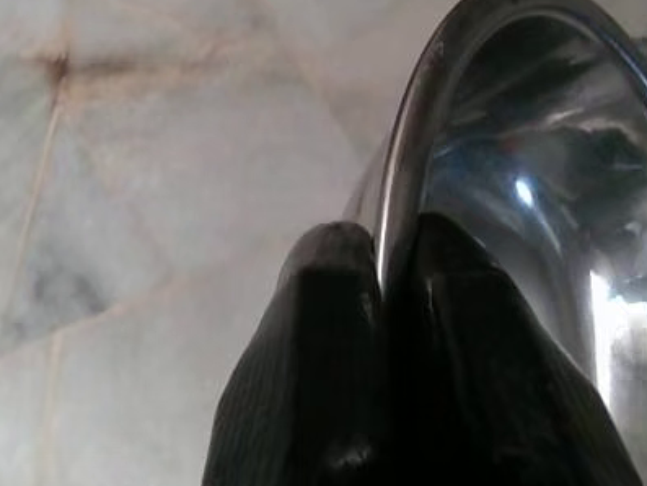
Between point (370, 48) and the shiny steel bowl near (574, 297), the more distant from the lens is point (370, 48).
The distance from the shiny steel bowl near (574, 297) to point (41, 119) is 64.0 centimetres.
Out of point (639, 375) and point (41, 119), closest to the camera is point (639, 375).
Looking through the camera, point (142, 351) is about 66.6 centimetres away.
